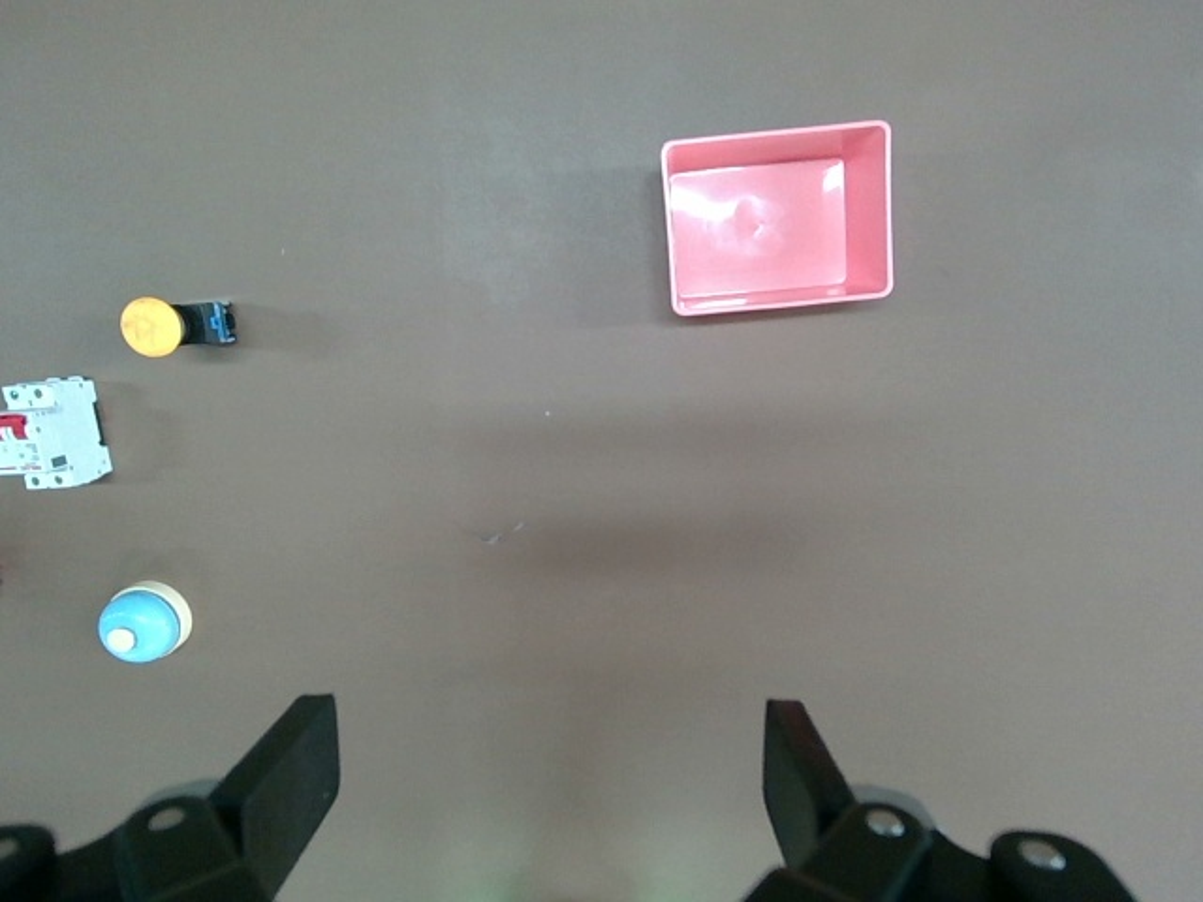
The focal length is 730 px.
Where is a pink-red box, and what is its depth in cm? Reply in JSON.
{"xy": [777, 209], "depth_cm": 53.0}
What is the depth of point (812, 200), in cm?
52.8
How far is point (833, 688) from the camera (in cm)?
61.1
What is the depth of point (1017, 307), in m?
0.54
